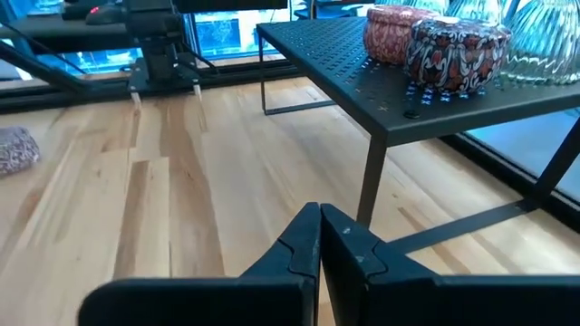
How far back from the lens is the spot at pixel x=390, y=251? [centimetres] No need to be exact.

7

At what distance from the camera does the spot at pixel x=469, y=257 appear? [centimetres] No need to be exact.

26

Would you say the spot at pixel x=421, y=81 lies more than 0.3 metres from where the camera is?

No.

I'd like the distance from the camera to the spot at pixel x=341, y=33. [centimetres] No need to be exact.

35

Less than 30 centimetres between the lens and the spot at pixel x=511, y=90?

Yes.

